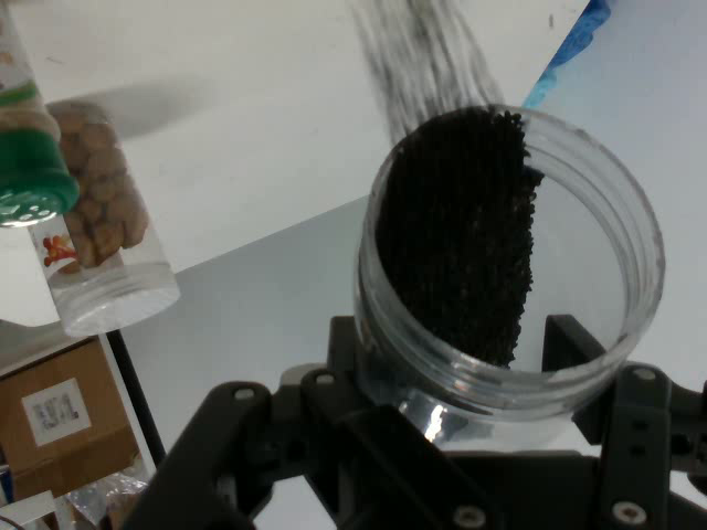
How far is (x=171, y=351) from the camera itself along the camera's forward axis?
44.34 inches

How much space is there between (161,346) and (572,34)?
0.791 meters

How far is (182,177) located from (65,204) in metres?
0.278

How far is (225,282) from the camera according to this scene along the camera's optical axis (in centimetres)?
108.0

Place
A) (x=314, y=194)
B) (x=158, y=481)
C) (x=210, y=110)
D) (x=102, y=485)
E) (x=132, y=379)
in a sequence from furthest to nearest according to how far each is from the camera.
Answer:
1. (x=102, y=485)
2. (x=132, y=379)
3. (x=314, y=194)
4. (x=210, y=110)
5. (x=158, y=481)

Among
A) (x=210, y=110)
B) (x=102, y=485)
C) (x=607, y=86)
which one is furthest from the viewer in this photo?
(x=102, y=485)

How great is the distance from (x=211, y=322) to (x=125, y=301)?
75.3cm

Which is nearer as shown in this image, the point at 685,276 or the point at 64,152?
the point at 64,152

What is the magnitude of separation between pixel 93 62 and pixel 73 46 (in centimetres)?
1.8

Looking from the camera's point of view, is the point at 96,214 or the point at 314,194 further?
the point at 314,194

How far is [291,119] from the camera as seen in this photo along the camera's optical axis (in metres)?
0.515

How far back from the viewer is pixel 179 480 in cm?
11.1

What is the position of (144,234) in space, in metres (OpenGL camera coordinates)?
(-0.118, 0.016, -0.375)

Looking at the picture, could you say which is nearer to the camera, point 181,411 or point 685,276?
point 685,276

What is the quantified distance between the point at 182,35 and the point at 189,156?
0.483 ft

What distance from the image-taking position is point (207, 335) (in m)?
1.100

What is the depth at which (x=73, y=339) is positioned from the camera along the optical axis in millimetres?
1197

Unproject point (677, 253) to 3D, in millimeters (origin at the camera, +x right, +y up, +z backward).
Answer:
(386, 13, -806)

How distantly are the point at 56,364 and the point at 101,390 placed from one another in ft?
0.308

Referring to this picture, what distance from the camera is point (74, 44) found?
0.330m

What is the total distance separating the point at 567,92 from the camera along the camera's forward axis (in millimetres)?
862

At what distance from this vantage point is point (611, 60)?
2.549 ft

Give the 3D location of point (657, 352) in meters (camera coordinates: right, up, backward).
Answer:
(0.388, -0.114, -0.862)
